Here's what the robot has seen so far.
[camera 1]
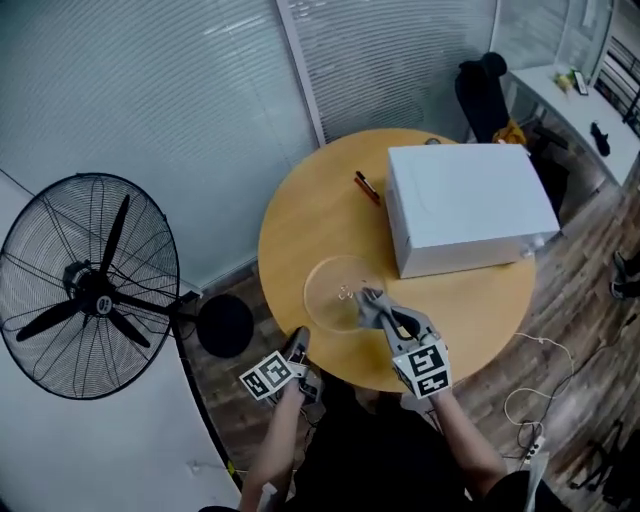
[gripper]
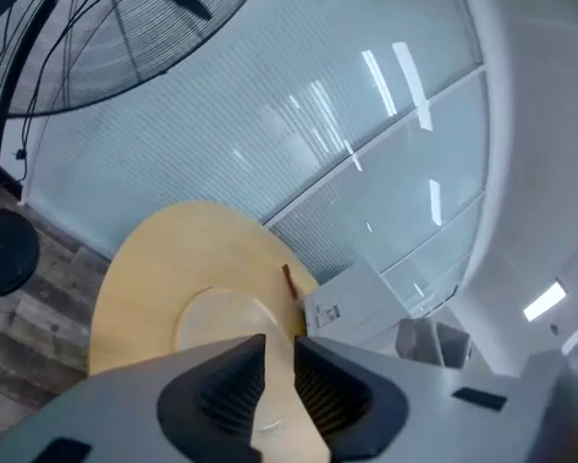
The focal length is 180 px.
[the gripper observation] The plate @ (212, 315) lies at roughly 0.253 m from the camera.
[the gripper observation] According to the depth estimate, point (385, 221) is 1.099 m from the camera.
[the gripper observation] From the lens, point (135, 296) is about 0.173 m away.
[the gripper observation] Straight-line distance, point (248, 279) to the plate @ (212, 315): 0.171 m.
